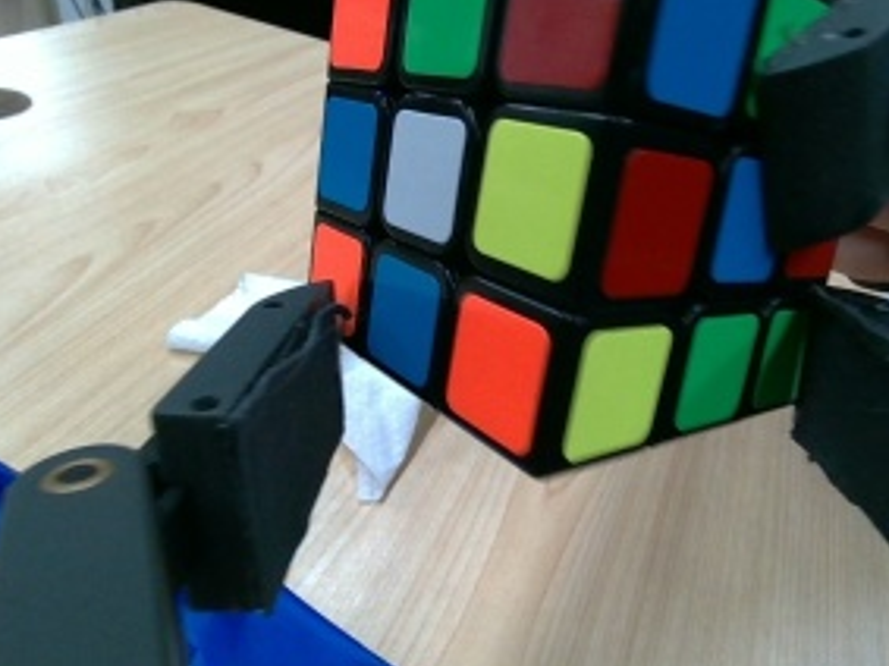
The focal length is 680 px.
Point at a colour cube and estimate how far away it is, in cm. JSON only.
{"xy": [570, 290], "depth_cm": 8.4}
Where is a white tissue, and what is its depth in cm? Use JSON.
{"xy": [384, 406], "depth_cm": 24.5}
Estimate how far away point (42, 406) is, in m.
0.22
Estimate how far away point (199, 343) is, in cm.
25.9
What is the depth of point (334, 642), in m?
0.14
